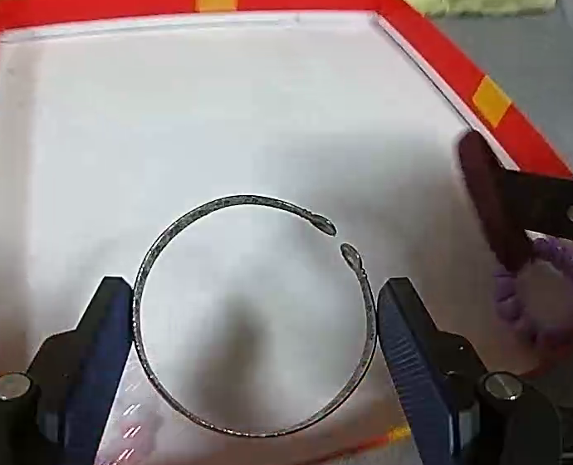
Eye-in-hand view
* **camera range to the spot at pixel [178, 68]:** 26.5 centimeters
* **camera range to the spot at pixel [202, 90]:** 25.7 centimeters
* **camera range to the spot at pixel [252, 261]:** 19.5 centimeters
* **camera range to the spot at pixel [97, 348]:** 9.2 centimeters
